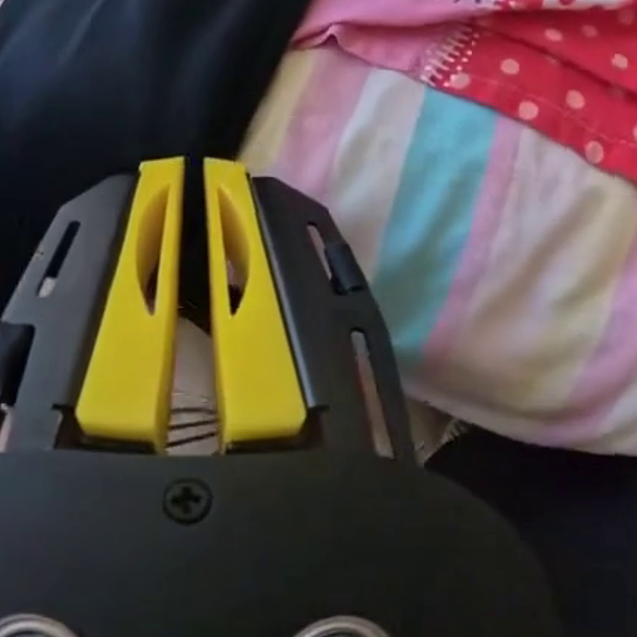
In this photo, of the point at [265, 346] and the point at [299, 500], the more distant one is the point at [265, 346].
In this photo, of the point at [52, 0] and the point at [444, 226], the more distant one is the point at [52, 0].
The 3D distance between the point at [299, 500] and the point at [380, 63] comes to 0.145 m.
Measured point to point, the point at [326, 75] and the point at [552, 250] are 0.103 m apart.
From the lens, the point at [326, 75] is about 0.145 m away.
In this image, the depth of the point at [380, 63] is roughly 0.139 m.
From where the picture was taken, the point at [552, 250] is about 0.127 m away.
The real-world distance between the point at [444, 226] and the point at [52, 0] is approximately 0.269 m.
